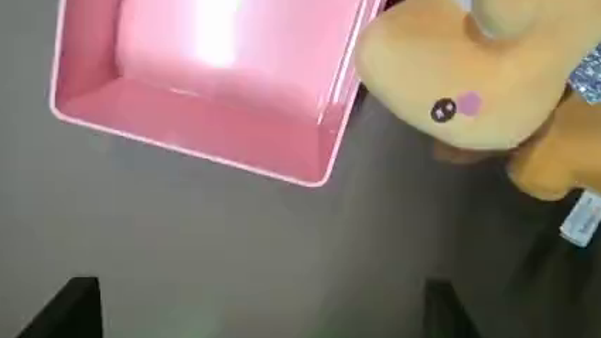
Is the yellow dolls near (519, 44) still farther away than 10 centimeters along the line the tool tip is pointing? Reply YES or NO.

YES

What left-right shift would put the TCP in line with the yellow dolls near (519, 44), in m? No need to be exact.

0.15 meters right

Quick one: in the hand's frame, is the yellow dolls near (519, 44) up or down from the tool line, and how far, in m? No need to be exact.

0.07 meters up

